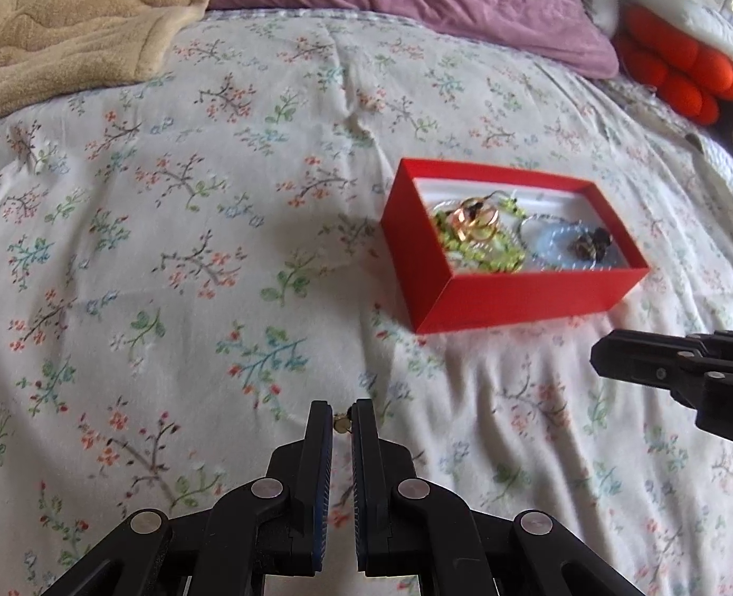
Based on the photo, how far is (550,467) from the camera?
0.624ft

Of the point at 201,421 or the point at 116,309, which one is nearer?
the point at 201,421

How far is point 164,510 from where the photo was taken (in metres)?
0.14

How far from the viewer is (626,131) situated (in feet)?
1.43

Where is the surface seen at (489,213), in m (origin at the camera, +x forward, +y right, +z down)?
(0.246, 0.082, -0.057)

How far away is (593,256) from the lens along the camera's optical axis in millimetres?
238

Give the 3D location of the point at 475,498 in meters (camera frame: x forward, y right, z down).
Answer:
(0.176, 0.058, 0.103)

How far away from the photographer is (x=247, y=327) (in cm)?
20.3

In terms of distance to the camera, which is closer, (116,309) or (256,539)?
(256,539)

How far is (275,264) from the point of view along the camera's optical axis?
22.9 cm

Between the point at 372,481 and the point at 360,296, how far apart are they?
0.15m

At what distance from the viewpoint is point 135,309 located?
7.80 inches

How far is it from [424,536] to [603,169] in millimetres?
473

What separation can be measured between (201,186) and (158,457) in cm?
18.9

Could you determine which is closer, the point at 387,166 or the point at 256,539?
the point at 256,539

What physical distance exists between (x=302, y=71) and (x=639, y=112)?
24.69 inches

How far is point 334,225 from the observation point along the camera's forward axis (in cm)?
25.4
